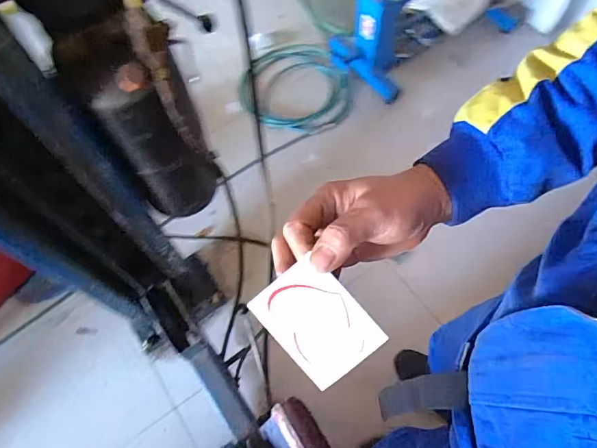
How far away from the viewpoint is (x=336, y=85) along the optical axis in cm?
173.3

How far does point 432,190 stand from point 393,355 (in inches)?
44.81

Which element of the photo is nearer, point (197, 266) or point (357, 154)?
point (197, 266)

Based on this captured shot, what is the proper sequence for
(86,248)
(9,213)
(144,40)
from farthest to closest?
(86,248)
(9,213)
(144,40)

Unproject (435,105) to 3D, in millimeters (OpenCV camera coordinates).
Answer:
(586, -512, 1888)

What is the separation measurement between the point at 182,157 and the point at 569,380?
654 mm

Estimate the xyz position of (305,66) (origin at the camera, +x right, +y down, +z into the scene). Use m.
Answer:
(0.029, -0.688, 1.879)

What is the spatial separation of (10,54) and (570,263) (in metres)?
0.559

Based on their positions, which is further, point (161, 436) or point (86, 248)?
point (161, 436)

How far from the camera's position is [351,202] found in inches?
12.44

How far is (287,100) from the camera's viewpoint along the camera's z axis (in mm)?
1749

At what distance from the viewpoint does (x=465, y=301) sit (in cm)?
136.2

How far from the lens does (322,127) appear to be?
5.733ft

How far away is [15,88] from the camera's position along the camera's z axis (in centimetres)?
48.0

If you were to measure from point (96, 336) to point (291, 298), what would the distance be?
4.044 feet

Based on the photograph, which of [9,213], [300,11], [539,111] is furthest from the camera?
[300,11]

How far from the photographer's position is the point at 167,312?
1104 mm

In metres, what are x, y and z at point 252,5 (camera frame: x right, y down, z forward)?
(-0.202, -0.960, 1.879)

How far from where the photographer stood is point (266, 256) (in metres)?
1.571

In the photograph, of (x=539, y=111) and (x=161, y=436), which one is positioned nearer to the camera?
(x=539, y=111)

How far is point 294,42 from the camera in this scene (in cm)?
200.5

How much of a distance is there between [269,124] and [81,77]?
1.159 metres

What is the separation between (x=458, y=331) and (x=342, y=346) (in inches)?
22.04
